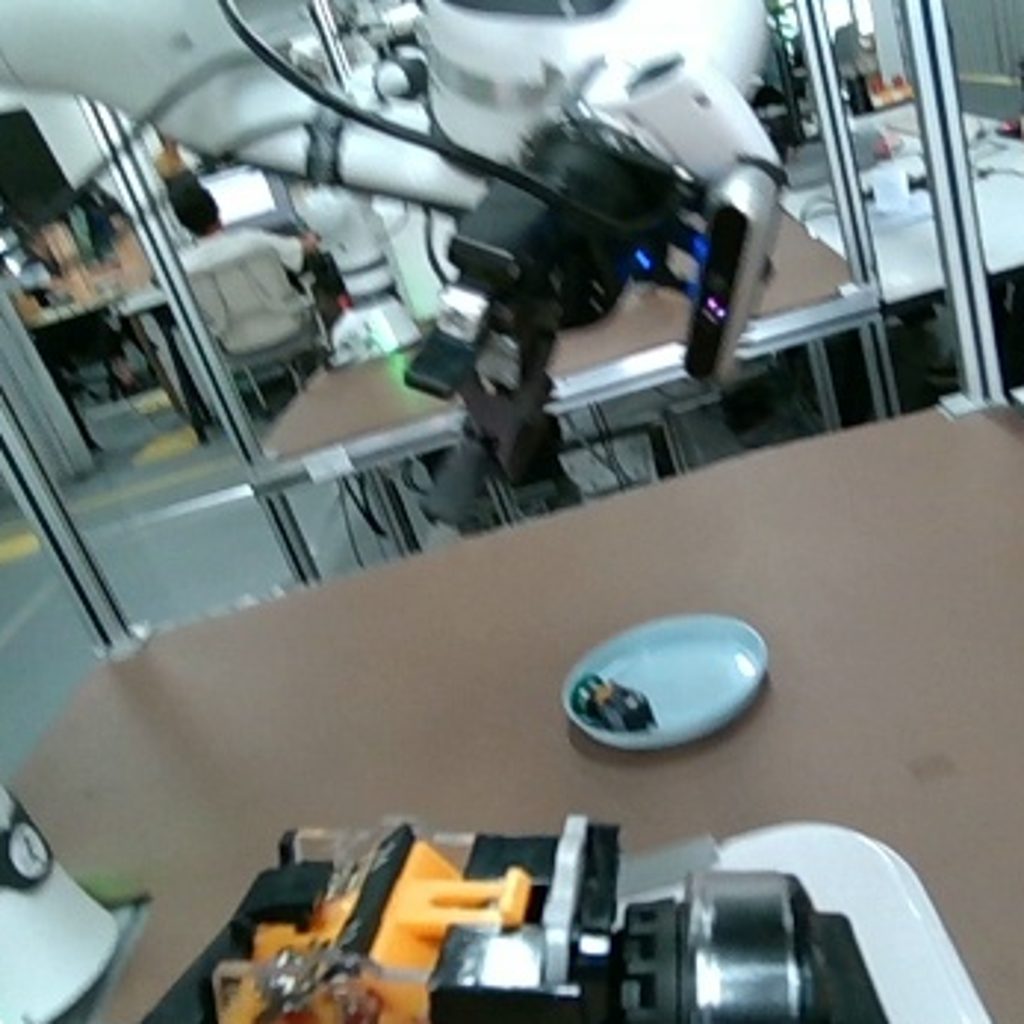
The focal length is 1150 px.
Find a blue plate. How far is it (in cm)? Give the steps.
Location: (668, 680)
Edges: (563, 709), (769, 658)
Size in pixels = √((769 − 563)² + (709 − 658)²) = 212 px
Real size ≈ 18.4 cm
Depth = focal length × real size ÷ size in pixels = 1150 × 18.4 ÷ 212 = 99.8 cm
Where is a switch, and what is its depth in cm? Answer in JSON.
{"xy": [447, 1019], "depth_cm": 12.1}
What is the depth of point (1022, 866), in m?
0.720
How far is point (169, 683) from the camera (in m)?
1.319
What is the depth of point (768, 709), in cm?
94.5
